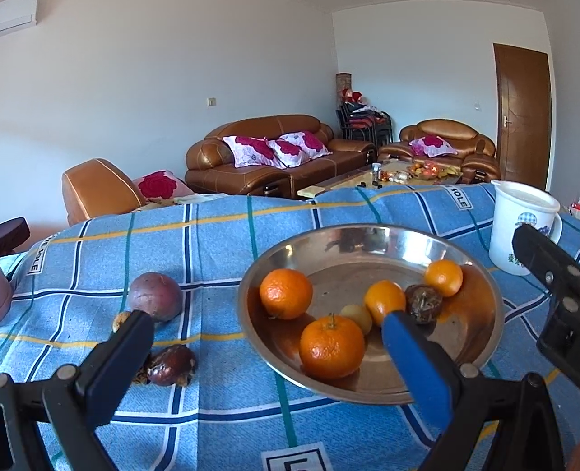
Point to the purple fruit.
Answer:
[155, 290]

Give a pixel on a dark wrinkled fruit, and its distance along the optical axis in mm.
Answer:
(424,303), 212 mm

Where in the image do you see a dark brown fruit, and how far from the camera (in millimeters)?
(172, 366), 162 millimeters

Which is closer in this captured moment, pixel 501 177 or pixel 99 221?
pixel 99 221

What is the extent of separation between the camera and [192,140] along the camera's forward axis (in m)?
2.506

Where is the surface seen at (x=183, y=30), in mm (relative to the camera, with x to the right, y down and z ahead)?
(-1017, -2083, 2061)

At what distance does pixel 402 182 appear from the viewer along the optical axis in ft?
5.513

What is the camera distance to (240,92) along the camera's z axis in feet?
9.114

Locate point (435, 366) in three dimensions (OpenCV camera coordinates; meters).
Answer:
(0.046, 0.040, 0.071)

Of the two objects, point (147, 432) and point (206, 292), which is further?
point (206, 292)

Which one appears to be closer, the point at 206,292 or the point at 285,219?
the point at 206,292

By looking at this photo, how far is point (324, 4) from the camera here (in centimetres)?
328.2

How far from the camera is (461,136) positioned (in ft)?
9.684

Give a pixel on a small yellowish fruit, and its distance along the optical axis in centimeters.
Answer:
(356, 317), 20.4 centimeters

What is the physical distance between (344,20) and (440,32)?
5.347 ft

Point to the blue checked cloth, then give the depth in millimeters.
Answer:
[202, 251], 305 millimeters

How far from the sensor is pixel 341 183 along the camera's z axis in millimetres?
1765

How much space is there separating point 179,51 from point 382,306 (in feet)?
9.507

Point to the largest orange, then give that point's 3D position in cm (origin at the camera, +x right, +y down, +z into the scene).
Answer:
(331, 347), at (2.8, 7.3, 17.0)

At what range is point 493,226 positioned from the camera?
11.45 inches

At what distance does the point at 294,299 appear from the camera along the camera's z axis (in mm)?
225

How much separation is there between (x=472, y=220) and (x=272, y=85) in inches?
131.20

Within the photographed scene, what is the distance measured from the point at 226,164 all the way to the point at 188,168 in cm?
44.6
